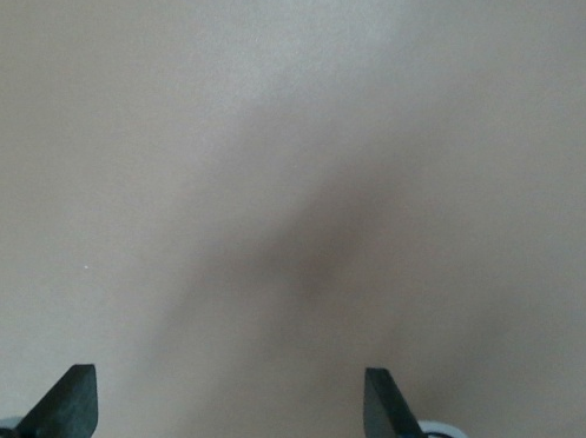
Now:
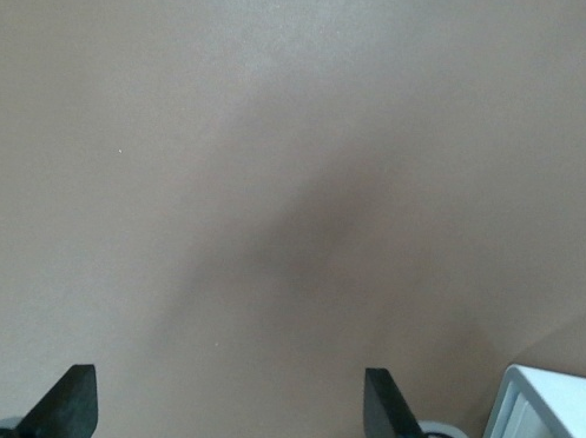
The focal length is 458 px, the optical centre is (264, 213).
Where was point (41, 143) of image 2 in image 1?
[10, 257]
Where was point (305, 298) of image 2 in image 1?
[265, 413]
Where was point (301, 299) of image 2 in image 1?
[260, 413]
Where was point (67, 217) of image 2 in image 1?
[34, 327]
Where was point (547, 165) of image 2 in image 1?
[499, 297]
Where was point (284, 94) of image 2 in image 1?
[245, 223]
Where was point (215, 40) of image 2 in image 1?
[178, 171]
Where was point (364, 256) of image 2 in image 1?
[322, 375]
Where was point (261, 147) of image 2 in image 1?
[222, 271]
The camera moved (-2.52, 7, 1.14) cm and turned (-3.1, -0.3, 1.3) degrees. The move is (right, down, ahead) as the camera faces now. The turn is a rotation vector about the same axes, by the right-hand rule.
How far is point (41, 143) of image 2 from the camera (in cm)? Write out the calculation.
In image 1: (10, 257)
Lens distortion: small
With the camera's turn undone = (10, 257) rotated by (3.1, 0.3, -1.3) degrees = (15, 238)
Parallax in y = 238 - 143 = 95 px
Pixels from centre = 238 - 213 = 25 px
Depth = (focal length * move down - pixels from centre * move ahead) / parallax = (458 * 7 - 25 * 1.14) / 95 = (3206 - 28.5) / 95 = 3177.5 / 95 = 33.4 cm
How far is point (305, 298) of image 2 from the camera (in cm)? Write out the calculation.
In image 1: (265, 413)
Lens distortion: small
With the camera's turn undone = (265, 413) rotated by (3.1, 0.3, -1.3) degrees = (272, 384)
Parallax in y = 384 - 298 = 86 px
Pixels from centre = 384 - 213 = 171 px
Depth = (focal length * move down - pixels from centre * move ahead) / parallax = (458 * 7 - 171 * 1.14) / 86 = (3206 - 194.94) / 86 = 3011.06 / 86 = 35.0 cm
